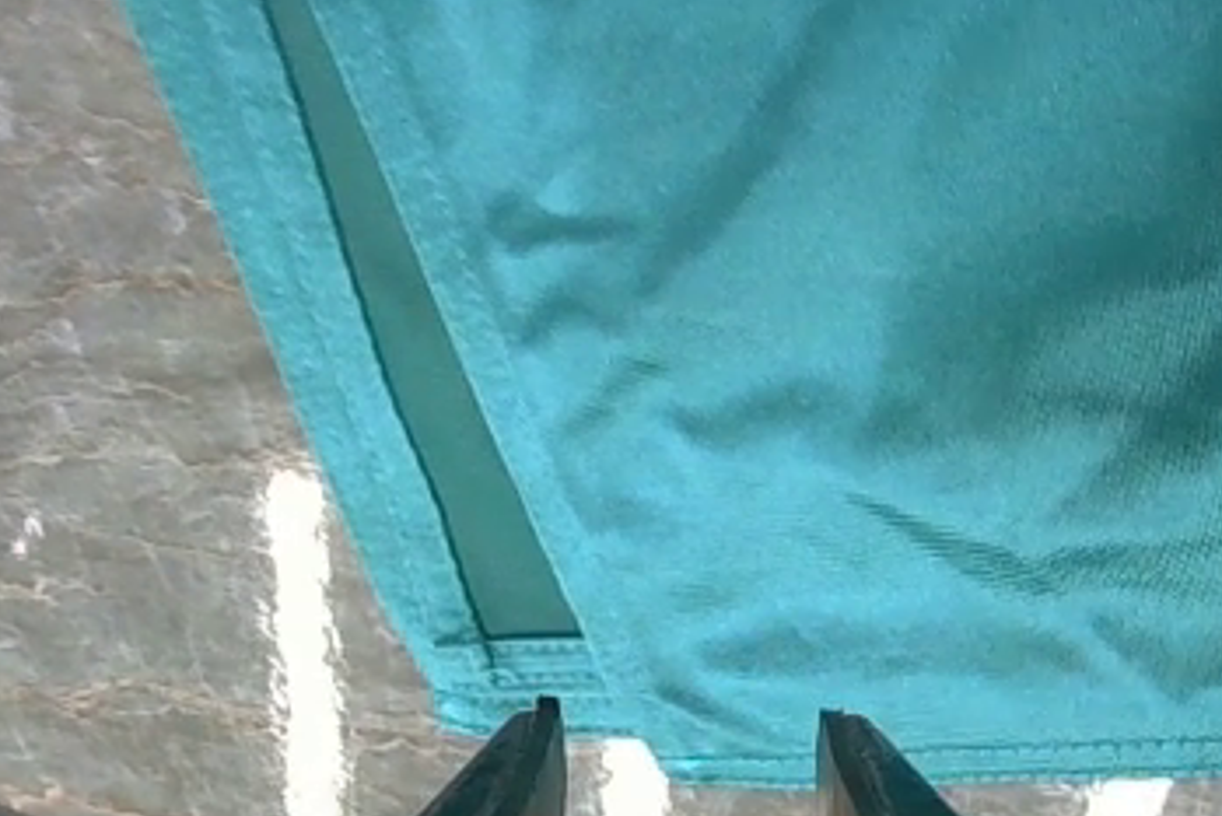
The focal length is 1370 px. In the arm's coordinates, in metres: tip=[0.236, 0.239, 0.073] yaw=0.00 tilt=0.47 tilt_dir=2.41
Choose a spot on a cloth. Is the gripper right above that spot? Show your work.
Cloth: pixel (1083, 239)
Spot straight below the gripper: (839, 487)
Error right in the picture ≈ 0.029 m
Error up in the picture ≈ 0.040 m
Picture right, in the arm's axes = (cos(yaw), sin(yaw)) = (cos(0.00), sin(0.00)) = (1.000, 0.000)
Picture up, in the arm's axes = (-sin(yaw), cos(yaw)) = (0.000, 1.000)
Move = error right × picture right + error up × picture up = 0.029 × (1.000, 0.000) + 0.040 × (0.000, 1.000) = (0.029, 0.040) m
Target = tip + move = (0.236, 0.239) + (0.029, 0.040) = (0.265, 0.279) m
Length of the move = √(0.029² + 0.040²) = 0.049 m
Lined up (within 0.02 m)? 0.049 ≥ 0.02, so no
